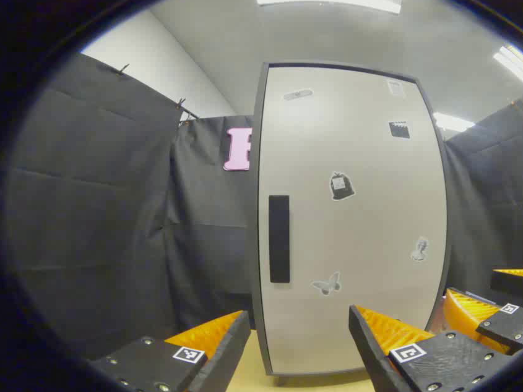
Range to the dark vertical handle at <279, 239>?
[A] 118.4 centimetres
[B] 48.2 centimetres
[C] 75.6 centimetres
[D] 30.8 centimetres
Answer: D
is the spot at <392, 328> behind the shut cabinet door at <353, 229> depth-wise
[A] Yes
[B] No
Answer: B
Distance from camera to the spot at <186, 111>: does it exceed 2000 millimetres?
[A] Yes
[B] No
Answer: B
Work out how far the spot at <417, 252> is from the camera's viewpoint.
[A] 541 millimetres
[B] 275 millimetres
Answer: B
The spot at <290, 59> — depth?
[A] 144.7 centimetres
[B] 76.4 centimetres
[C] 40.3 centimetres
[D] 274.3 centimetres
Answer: C
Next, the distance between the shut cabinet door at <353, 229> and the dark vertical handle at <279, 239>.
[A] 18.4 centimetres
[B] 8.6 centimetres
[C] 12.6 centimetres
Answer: C
